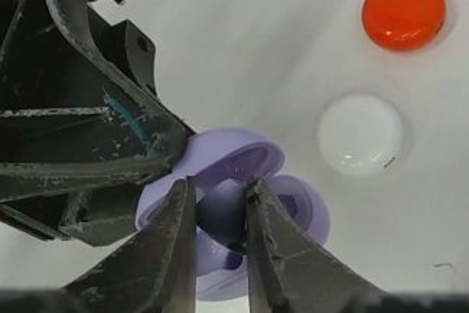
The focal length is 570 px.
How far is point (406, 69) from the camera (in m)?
0.339
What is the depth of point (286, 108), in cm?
36.4
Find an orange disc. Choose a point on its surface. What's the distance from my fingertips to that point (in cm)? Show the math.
Where the fingertips would meet: at (223, 189), depth ~ 14.9 cm
Orange disc: at (403, 12), depth ~ 33.3 cm
Ahead = object depth - fingertip depth = 33.3 - 14.9 = 18.4 cm
Right of the fingertips ~ 10.4 cm
Down from the fingertips ~ -8.4 cm
Straight-line distance = sqrt(ahead**2 + right**2 + down**2) = sqrt(18.4**2 + 10.4**2 + (-8.4)**2) = 22.7 cm
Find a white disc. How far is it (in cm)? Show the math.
Pixel: (360, 134)
Opposite edges: (316, 136), (404, 136)
Span in the image = 404 - 316 = 88 px
Actual span ~ 5.1 cm
Depth = focal length * actual span / span in the image = 570 * 5.1 / 88 = 33.0 cm
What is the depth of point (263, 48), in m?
0.387
